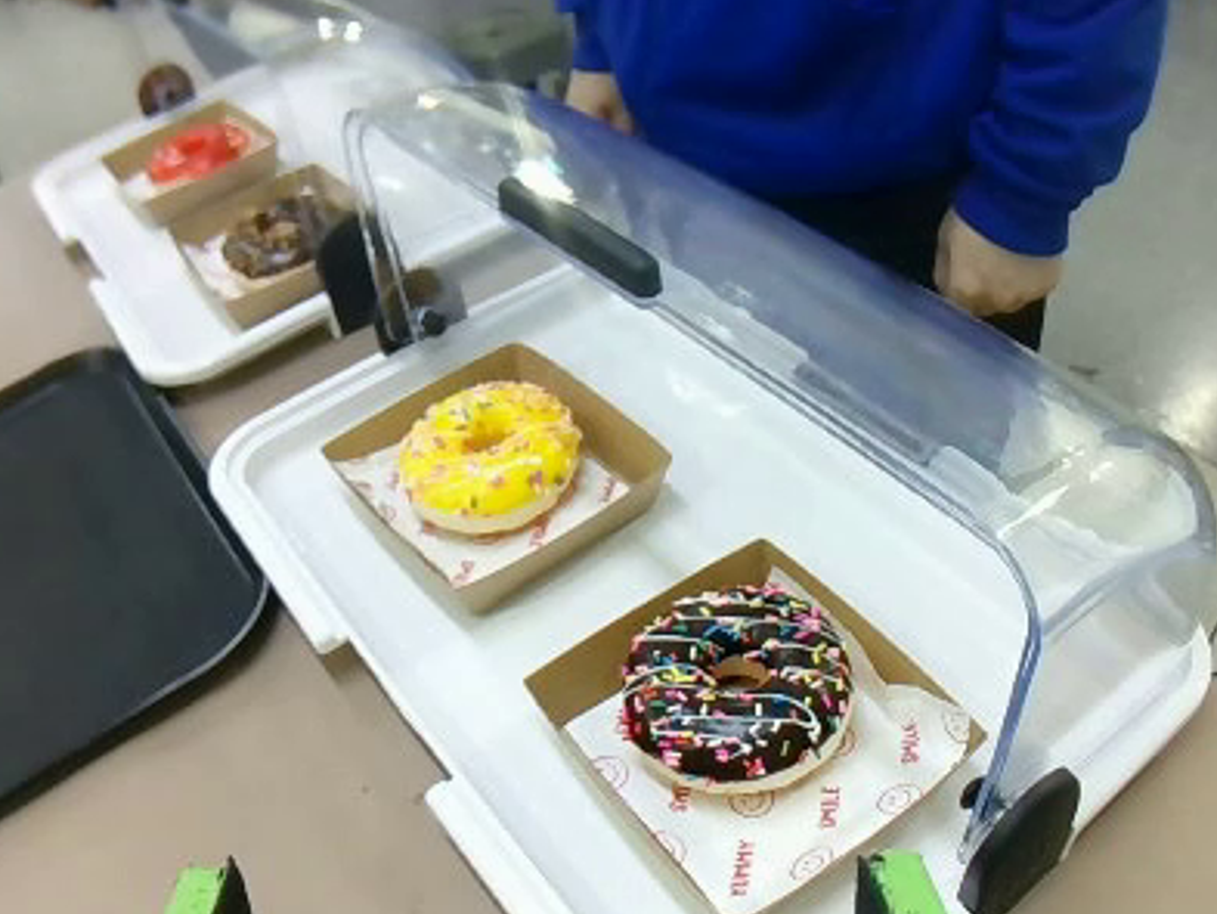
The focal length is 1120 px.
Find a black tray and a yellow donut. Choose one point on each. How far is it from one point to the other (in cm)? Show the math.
Black tray: pixel (35, 577), depth ~ 58.2 cm
Yellow donut: pixel (487, 460), depth ~ 55.2 cm
Gap in the image plane ~ 27.7 cm
Depth gap = 58.2 - 55.2 = 3.0 cm
Straight-line distance = sqrt(gap in the image plane**2 + depth gap**2) = sqrt(27.7**2 + 3.0**2) = 27.9 cm
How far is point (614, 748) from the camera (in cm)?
44.8
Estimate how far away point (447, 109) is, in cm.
51.9
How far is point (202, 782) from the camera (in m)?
0.48
